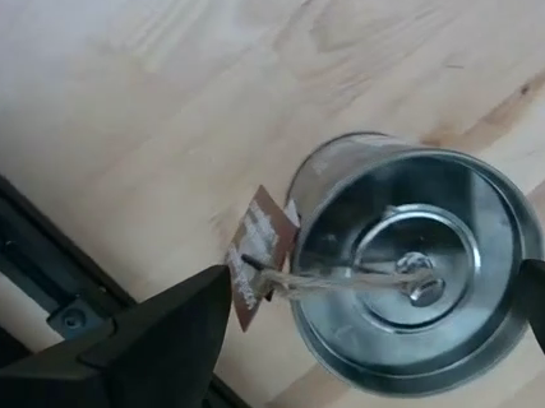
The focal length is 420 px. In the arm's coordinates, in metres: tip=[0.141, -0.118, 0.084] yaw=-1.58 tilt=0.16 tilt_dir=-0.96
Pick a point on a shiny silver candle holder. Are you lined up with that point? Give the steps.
Shiny silver candle holder: pixel (414, 277)
Going straight down, the gripper lands at: (367, 267)
Offset right in the image ≈ 0.013 m
Offset up in the image ≈ -0.004 m
Image right, in the arm's axes = (cos(yaw), sin(yaw)) = (cos(-1.58), sin(-1.58)) = (-0.009, -1.000)
Image up, in the arm's axes = (-sin(yaw), cos(yaw)) = (1.000, -0.009)
Move = offset right × image right + offset up × image up = 0.013 × (-0.009, -1.000) + (-0.004) × (1.000, -0.009) = (-0.004, -0.013) m
Target = tip + move = (0.141, -0.118) + (-0.004, -0.013) = (0.137, -0.131) m
Length of the move = √((-0.004)² + (-0.013)²) = 0.014 m
Lined up (within 0.02 m)? 0.014 < 0.02, so yes
